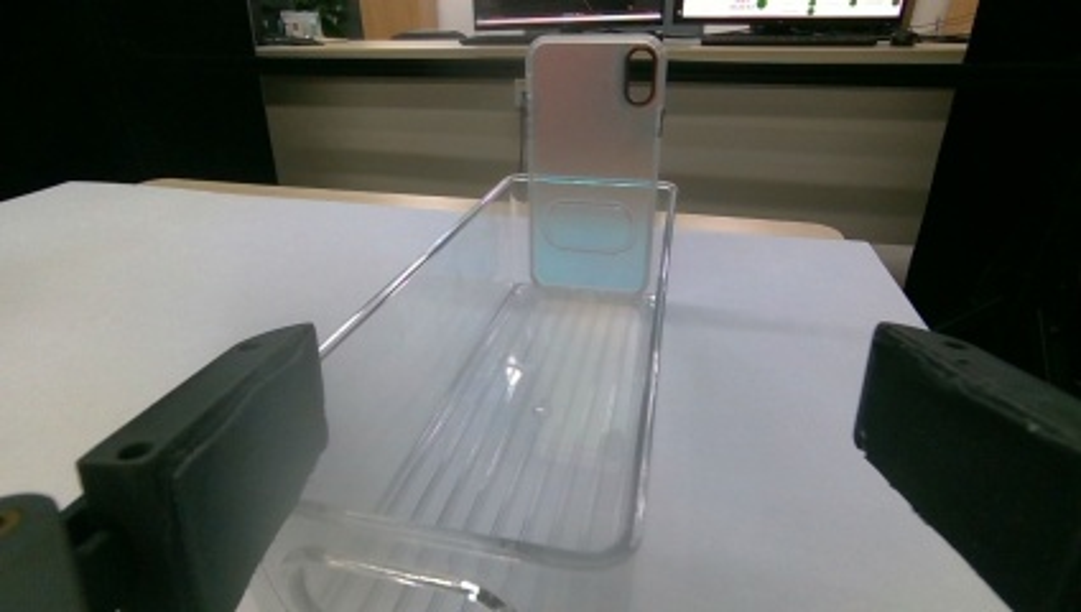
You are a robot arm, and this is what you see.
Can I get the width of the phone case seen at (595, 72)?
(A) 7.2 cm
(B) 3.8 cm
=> A
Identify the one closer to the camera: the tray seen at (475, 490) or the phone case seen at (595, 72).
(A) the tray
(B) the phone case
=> A
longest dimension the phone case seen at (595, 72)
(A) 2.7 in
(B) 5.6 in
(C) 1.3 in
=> B
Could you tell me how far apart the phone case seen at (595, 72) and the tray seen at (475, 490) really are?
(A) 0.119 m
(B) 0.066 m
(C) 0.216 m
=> C
